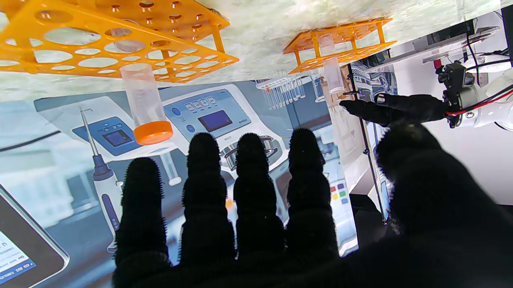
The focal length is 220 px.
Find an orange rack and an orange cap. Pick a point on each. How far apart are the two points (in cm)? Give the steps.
Orange rack: at (348, 32), depth ~ 44.7 cm
Orange cap: at (152, 133), depth ~ 20.5 cm
Difference across the image ~ 36.1 cm
Depth difference = 44.7 - 20.5 = 24.2 cm
Distance = sqrt(difference across the image**2 + depth difference**2) = sqrt(36.1**2 + 24.2**2) = 43.5 cm
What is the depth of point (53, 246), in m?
0.456
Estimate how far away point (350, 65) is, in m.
1.571
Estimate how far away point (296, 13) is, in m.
0.317
